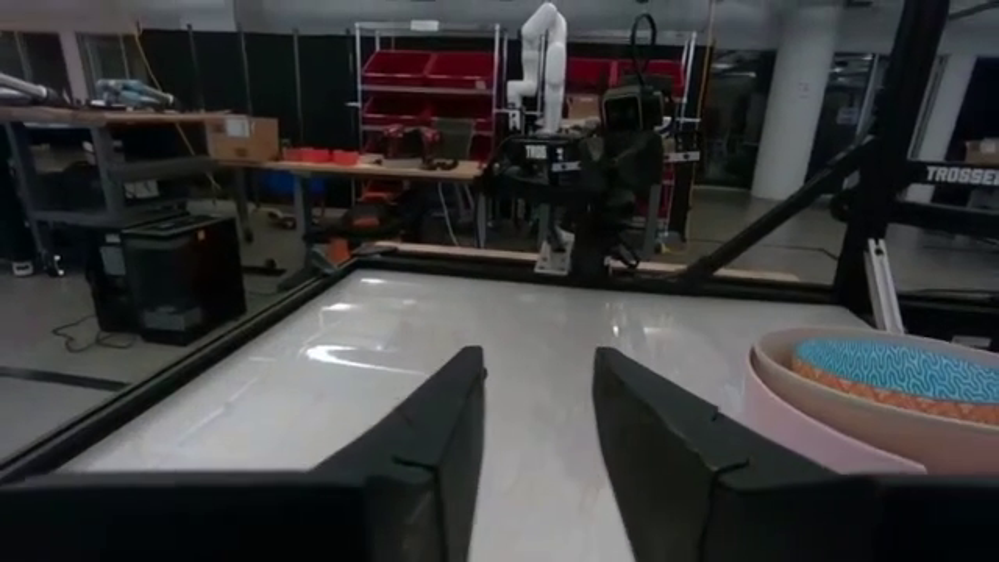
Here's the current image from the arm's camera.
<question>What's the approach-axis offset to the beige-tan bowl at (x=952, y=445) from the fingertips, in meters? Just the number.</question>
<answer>0.107</answer>
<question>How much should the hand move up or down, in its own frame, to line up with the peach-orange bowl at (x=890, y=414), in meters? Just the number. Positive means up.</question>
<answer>-0.094</answer>
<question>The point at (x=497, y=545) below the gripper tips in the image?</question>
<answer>yes</answer>
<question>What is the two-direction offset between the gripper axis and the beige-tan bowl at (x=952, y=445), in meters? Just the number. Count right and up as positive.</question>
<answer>[0.208, -0.101]</answer>
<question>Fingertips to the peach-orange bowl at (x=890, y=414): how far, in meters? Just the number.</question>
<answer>0.243</answer>
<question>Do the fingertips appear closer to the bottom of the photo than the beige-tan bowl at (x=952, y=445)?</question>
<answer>no</answer>
